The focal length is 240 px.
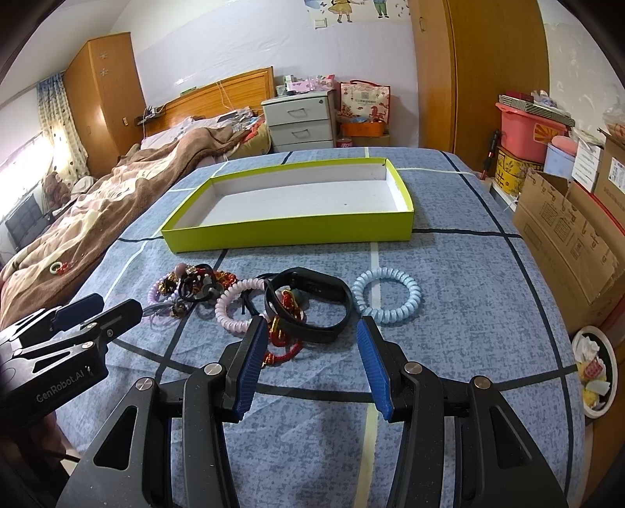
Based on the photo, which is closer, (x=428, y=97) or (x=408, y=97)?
(x=428, y=97)

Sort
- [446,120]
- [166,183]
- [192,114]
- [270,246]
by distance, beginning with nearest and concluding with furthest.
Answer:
[270,246] → [166,183] → [446,120] → [192,114]

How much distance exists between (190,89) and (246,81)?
62.2cm

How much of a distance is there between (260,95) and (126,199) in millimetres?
1309

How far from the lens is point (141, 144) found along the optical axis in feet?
5.255

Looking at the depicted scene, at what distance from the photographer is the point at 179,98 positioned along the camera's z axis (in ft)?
5.031

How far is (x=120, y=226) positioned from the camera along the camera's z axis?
0.523 meters

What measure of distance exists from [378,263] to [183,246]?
0.703 ft

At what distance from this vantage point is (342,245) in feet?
0.753

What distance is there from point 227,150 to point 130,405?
1221mm

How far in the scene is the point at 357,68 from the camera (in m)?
1.278

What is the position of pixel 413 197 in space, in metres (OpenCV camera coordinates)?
(0.130, -0.083, 0.279)

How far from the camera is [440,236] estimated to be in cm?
21.7

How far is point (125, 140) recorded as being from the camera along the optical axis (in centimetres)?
154.8

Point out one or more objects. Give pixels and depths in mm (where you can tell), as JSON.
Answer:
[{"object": "light blue coil band", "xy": [386, 297]}, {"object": "black wristband", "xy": [308, 303], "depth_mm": 186}, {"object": "blue cloth", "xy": [468, 312], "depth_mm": 152}, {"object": "red-and-gold knotted bracelet", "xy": [283, 344]}]

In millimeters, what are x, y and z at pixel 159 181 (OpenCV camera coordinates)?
(-559, -298, 723)

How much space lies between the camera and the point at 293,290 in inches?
7.71

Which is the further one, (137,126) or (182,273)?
(137,126)
